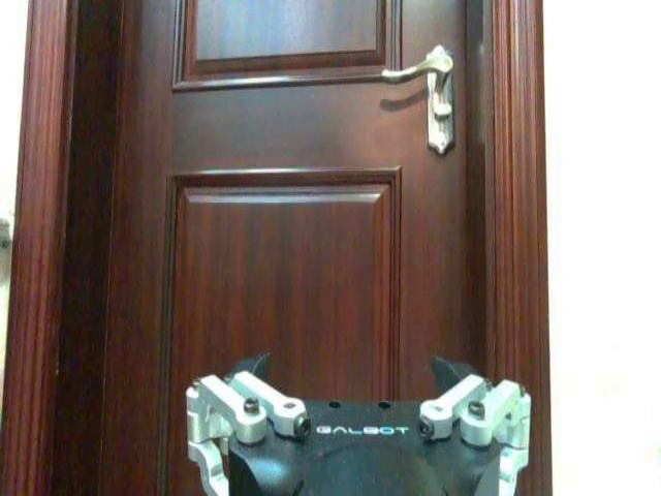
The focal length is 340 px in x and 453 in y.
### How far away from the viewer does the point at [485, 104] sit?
Approximately 49.9cm.

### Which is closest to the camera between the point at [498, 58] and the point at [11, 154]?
Pretty sure it's the point at [498, 58].

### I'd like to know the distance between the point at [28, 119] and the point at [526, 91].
Estimated: 78.8cm.

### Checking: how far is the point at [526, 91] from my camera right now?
The point at [526, 91] sits about 46.7cm away.

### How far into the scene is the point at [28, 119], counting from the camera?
Estimated at 56.1cm.

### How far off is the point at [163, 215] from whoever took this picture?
The depth is 64.3cm.

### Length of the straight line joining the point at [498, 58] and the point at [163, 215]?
approx 60.9cm

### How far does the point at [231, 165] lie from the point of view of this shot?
Roughly 63.5cm from the viewpoint.

